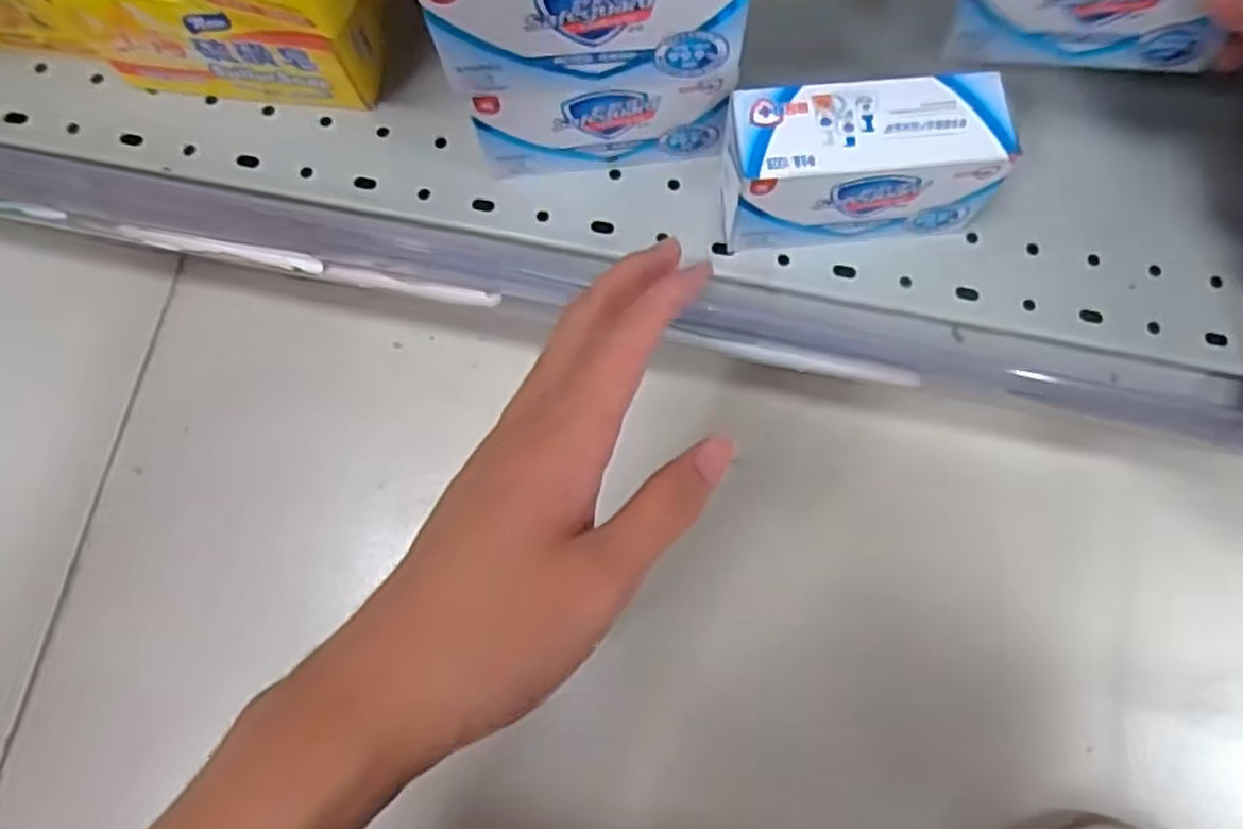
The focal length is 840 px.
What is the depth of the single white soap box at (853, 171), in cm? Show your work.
Opposite edges: (726, 172), (1020, 147)
Physical size ~ 11.2 cm
Apparent size = sqrt((1020 - 726)**2 + (172 - 147)**2) = 295 px
Distance = focal length * physical size / apparent size = 840 * 11.2 / 295 = 31.9 cm
